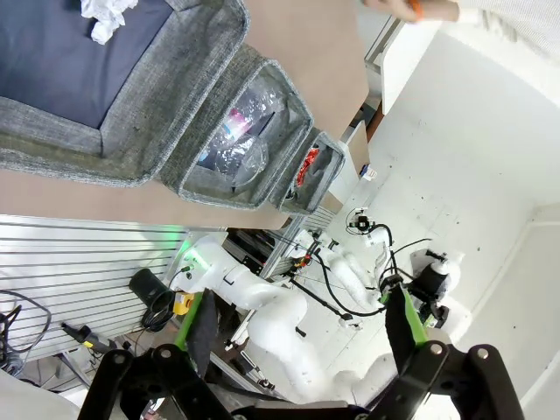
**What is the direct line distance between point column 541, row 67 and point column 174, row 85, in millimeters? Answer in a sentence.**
Point column 541, row 67 and point column 174, row 85 are 2159 mm apart.

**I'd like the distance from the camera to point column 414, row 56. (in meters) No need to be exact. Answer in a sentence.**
The range from the camera to point column 414, row 56 is 1.39 m.

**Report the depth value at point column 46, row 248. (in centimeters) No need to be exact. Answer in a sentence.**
Point column 46, row 248 lies at roughly 47 cm from the camera.

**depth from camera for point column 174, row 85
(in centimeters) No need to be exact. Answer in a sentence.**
From the lens, point column 174, row 85 is about 32 cm away.

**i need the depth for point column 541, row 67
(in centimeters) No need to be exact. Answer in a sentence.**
The camera is separated from point column 541, row 67 by 135 cm.

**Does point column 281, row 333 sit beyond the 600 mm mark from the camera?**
Yes.

